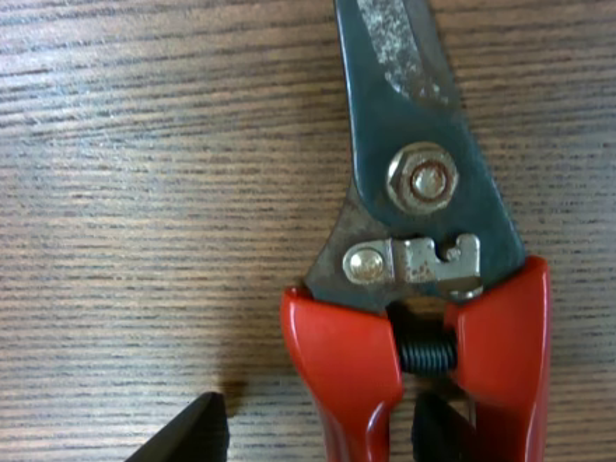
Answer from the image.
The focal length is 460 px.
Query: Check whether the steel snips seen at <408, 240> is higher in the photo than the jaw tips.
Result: Yes.
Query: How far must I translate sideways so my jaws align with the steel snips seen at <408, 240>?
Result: About 0.016 m right.
